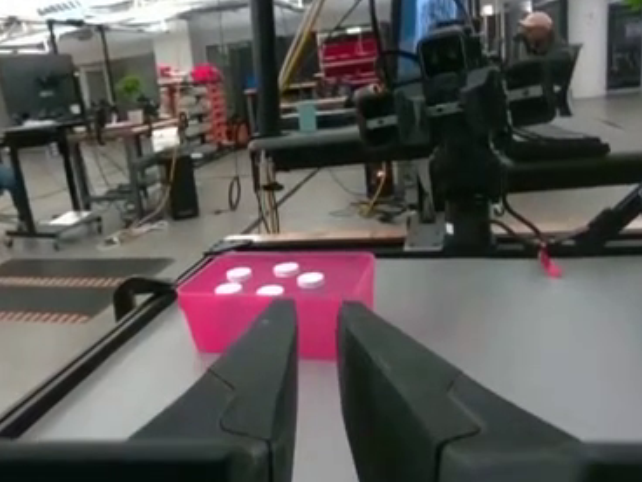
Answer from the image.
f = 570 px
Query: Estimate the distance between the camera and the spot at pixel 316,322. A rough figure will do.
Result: That's 0.5 m.
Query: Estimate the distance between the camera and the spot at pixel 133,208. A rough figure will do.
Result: That's 3.7 m.
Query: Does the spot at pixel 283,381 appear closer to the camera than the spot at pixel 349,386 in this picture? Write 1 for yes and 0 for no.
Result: 1
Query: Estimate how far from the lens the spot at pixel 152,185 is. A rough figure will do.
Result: Depth: 3.8 m.
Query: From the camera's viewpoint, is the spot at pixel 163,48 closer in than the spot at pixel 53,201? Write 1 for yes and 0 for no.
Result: 0
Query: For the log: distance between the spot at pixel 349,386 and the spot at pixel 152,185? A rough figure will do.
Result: approx 4.0 m
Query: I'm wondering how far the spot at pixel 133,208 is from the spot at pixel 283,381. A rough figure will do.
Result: Roughly 3.9 m in a straight line.
